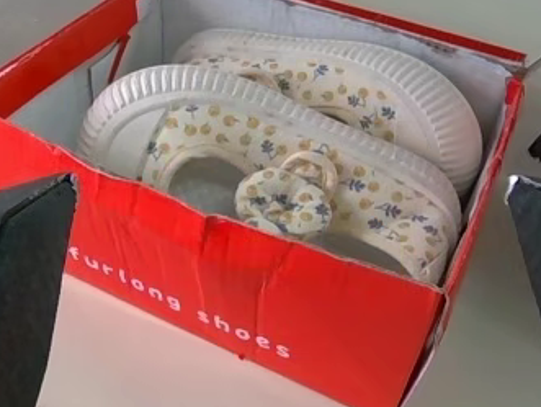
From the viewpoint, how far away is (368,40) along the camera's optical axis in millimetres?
313

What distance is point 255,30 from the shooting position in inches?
13.07

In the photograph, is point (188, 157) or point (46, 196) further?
point (188, 157)

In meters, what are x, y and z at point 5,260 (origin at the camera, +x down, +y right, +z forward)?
(0.006, -0.030, 0.073)

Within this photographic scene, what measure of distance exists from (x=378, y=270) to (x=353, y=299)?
0.017m

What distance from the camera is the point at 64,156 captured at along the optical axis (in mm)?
227

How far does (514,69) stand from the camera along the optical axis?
0.286m

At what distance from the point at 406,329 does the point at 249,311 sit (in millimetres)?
58

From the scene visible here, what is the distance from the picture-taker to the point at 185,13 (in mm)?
343

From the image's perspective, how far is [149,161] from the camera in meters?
0.266

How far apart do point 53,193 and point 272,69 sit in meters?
0.221

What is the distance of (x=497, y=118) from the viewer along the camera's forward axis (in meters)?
0.295

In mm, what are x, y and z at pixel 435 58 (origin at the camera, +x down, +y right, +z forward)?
(-69, 77, 303)

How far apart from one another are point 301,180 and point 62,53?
128 mm

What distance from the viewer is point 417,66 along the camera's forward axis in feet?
0.939

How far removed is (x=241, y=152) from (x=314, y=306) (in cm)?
7.7

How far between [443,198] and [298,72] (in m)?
0.090

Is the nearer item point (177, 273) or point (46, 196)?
point (46, 196)

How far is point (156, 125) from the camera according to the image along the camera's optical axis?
265 mm

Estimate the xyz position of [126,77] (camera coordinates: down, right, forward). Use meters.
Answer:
(-0.054, -0.062, 0.270)
